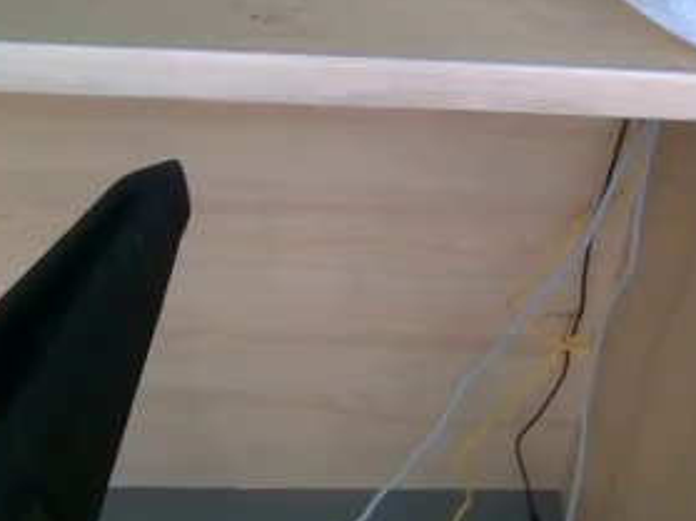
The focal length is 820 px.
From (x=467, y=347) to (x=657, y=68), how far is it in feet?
2.35

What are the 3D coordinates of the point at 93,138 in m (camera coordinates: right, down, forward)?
(-0.245, -0.118, 0.806)

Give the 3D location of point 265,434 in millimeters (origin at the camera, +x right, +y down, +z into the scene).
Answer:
(-108, 228, 1088)

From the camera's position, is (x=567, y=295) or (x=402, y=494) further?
(x=402, y=494)

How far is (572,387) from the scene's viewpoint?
963 mm

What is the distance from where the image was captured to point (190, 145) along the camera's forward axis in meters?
0.81

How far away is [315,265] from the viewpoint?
0.89 m

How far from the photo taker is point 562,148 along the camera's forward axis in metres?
0.77

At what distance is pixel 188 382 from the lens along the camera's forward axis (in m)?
1.03

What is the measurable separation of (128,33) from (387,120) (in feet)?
1.66

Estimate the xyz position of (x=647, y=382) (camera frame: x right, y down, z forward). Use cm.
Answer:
(28.9, 12.0, 76.7)

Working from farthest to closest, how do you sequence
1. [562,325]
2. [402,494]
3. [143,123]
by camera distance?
[402,494] → [562,325] → [143,123]

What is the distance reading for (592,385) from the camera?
0.95m

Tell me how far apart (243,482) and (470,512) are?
31.8cm

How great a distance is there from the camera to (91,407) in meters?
0.10

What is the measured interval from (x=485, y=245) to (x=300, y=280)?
20.7cm

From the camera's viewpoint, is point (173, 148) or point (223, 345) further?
point (223, 345)

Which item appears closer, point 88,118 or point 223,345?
point 88,118

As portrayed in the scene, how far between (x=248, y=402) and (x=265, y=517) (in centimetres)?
17.2

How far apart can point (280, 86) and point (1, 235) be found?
70.6 centimetres

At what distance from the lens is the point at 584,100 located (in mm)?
269

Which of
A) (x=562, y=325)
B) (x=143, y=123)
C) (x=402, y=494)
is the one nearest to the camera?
(x=143, y=123)

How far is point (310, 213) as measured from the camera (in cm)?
84.6
